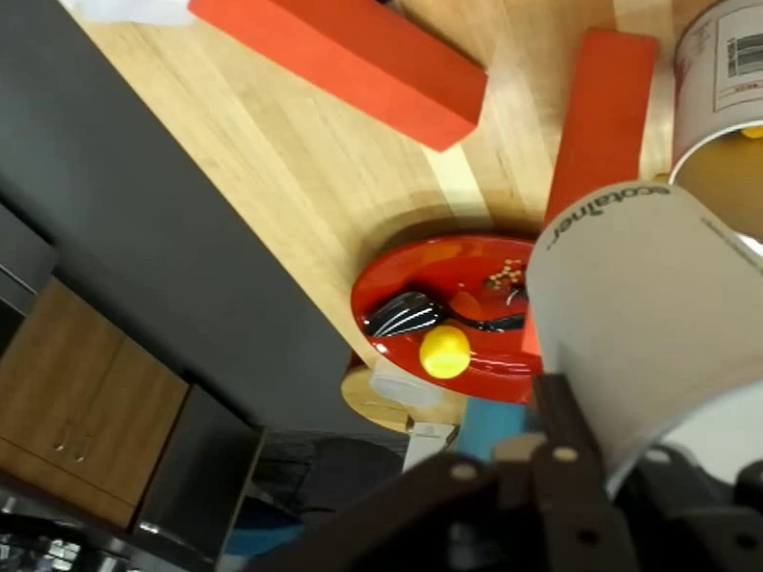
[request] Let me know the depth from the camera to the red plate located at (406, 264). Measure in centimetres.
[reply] 53.2
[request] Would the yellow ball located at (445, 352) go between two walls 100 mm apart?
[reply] yes
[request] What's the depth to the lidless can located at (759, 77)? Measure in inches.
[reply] 11.4
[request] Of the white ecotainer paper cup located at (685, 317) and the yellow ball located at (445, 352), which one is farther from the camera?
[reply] yellow ball
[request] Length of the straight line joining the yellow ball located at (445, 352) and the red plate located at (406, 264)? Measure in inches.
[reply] 4.2
